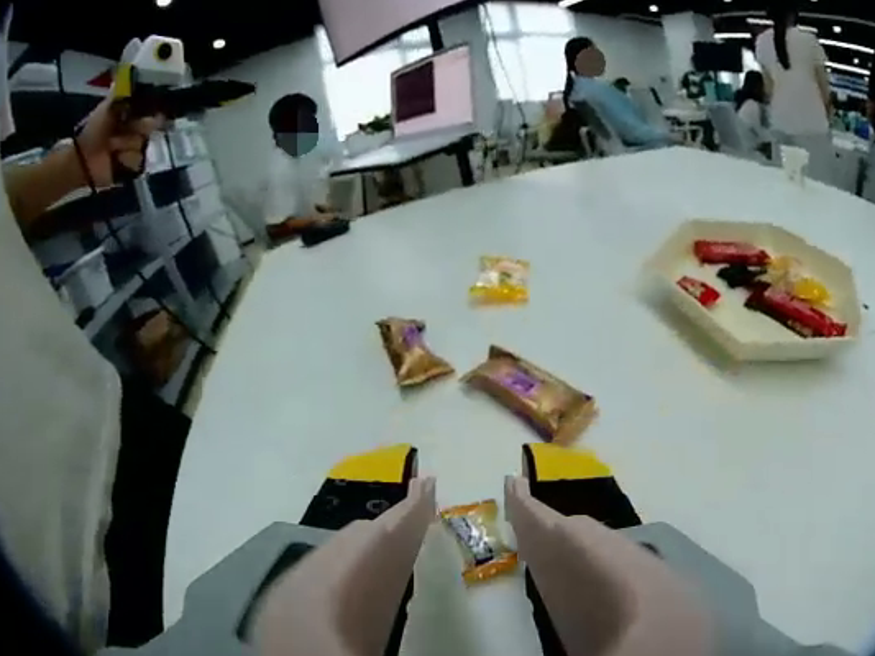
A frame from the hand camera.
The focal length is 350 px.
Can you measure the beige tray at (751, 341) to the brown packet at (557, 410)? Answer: They're about 0.128 metres apart.
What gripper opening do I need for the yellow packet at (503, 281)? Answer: Somewhere near 0.047 metres.
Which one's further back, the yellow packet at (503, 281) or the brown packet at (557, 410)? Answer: That would be the yellow packet.
